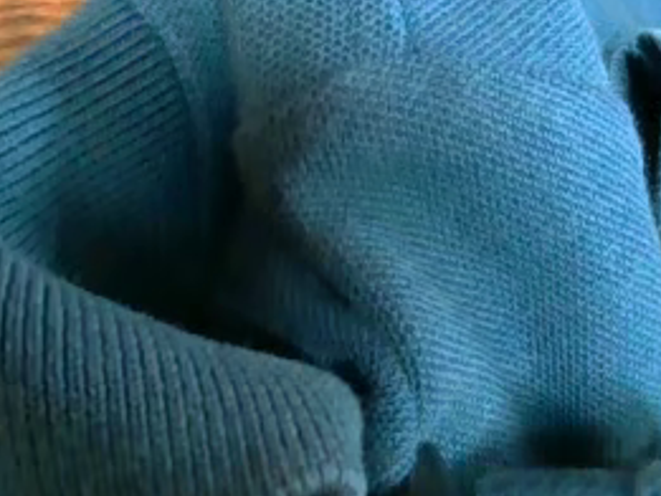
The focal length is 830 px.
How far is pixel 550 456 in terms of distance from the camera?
114 millimetres

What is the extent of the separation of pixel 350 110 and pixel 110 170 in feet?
0.100

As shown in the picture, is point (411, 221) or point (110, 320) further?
point (411, 221)

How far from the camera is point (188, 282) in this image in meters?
0.109

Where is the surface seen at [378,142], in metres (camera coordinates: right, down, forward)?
(0.006, -0.013, 0.104)

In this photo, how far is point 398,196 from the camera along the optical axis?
105 mm

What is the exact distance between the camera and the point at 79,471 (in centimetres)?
8.0

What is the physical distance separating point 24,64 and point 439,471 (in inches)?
2.58

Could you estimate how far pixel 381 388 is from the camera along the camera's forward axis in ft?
0.321

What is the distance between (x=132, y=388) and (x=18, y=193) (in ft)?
0.088

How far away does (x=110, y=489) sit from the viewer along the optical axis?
0.260 feet

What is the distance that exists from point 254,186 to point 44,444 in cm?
4.1

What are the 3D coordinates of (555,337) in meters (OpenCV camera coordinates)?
(0.031, 0.012, 0.111)

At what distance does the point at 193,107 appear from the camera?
0.351 feet

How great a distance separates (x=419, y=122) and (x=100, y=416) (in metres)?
0.052

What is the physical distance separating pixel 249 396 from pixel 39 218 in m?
0.033

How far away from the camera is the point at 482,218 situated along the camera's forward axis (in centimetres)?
10.7

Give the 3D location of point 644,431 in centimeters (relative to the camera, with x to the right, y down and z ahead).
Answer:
(4.5, 2.6, 11.7)

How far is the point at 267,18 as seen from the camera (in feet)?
0.353

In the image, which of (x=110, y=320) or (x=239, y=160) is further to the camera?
(x=239, y=160)
